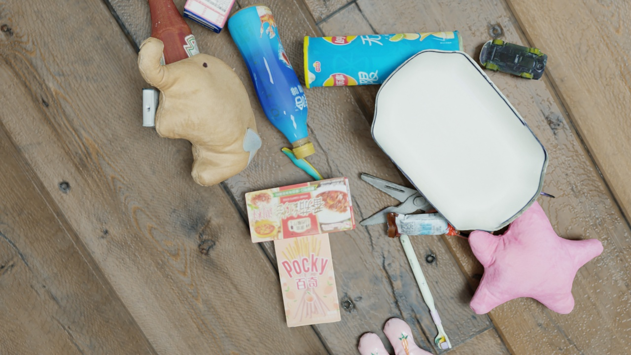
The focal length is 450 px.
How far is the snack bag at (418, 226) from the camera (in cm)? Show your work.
Edge pixels: (387, 233), (458, 230)
Real size across the view ≈ 10.5 cm
Size in the image = √((458 − 387)² + (233 − 230)²) = 71 px
Depth = focal length × real size / size in the image = 450 × 10.5 / 71 = 66.5 cm
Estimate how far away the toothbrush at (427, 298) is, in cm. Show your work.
Edge pixels: (402, 235), (445, 349)
Real size across the view ≈ 18.8 cm
Size in the image = √((445 − 402)² + (349 − 235)²) = 122 px
Depth = focal length × real size / size in the image = 450 × 18.8 / 122 = 69.3 cm
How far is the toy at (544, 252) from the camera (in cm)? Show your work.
Edge pixels: (471, 249), (603, 249)
Real size across the view ≈ 19.1 cm
Size in the image = 603 − 471 = 132 px
Depth = focal length × real size / size in the image = 450 × 19.1 / 132 = 65.1 cm
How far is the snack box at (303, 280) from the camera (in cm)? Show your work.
Edge pixels: (300, 236), (314, 324)
Real size across the view ≈ 13.6 cm
Size in the image = √((314 − 300)² + (324 − 236)²) = 89 px
Depth = focal length × real size / size in the image = 450 × 13.6 / 89 = 68.8 cm
